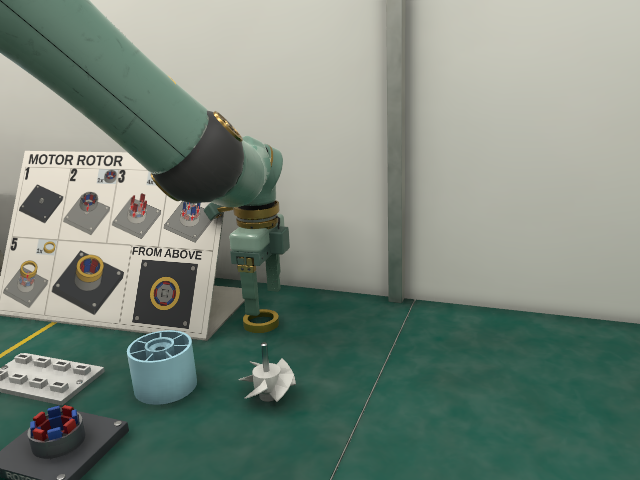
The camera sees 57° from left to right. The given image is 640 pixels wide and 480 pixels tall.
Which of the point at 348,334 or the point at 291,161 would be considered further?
the point at 291,161

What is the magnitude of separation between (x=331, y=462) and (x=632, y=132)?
611 mm

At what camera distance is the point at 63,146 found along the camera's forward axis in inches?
46.51

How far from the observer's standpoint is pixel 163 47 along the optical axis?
1.031 meters

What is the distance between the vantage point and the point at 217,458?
65.9 cm

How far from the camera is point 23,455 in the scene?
0.658m

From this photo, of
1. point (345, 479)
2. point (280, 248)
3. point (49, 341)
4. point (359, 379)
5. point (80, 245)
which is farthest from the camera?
point (80, 245)

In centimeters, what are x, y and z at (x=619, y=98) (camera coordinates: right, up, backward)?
(41.9, 19.8, -81.6)

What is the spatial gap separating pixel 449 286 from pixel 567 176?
26.1 cm

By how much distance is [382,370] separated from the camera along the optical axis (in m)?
0.819

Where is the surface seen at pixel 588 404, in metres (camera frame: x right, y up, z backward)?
(0.331, -0.203, -0.720)

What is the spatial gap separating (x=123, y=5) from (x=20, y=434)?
0.724 m

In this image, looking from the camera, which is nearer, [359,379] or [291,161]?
[359,379]

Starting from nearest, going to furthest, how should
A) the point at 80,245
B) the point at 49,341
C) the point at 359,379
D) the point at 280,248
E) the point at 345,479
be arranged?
the point at 345,479
the point at 359,379
the point at 280,248
the point at 49,341
the point at 80,245

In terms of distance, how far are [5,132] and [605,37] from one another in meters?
1.132

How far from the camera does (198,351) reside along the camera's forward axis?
0.885 metres

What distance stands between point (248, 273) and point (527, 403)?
0.418 metres

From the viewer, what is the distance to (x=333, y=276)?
42.03 inches

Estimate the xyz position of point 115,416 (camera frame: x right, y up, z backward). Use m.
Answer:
(-0.260, -0.224, -0.742)

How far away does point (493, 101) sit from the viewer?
0.873 m

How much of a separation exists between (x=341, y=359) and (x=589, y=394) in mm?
329

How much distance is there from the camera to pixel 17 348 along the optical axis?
92.0 cm
